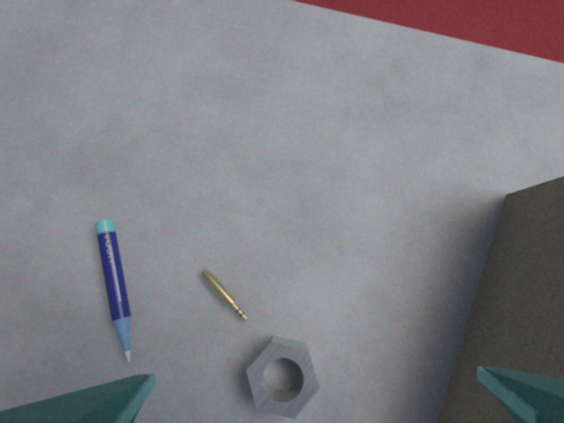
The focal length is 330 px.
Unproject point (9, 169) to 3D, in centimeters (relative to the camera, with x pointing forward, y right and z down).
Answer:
(23.4, -19.2, -2.9)

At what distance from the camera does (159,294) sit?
222 millimetres

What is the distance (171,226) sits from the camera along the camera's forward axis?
22.9 cm

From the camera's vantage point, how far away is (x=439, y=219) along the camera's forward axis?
0.234 metres

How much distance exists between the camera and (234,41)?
0.254m

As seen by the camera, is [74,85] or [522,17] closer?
[74,85]

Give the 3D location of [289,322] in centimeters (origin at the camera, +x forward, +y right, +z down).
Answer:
(22.0, 0.5, 7.4)

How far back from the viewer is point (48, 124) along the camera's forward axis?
0.240 metres

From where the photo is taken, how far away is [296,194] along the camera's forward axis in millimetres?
235

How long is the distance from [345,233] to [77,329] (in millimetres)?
188

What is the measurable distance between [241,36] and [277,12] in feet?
0.112

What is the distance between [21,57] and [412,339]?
0.345 m

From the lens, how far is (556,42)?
1.087 meters

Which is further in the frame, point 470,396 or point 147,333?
point 147,333

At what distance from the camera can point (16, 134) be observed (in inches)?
9.39

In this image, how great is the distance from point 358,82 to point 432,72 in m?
0.057

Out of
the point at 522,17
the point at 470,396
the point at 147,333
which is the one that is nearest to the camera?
the point at 470,396

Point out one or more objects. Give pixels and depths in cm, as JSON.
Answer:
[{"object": "plug", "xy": [222, 293], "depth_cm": 21.6}, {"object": "marker", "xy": [115, 281], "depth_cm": 21.2}, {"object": "nut", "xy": [287, 397], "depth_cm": 20.0}]
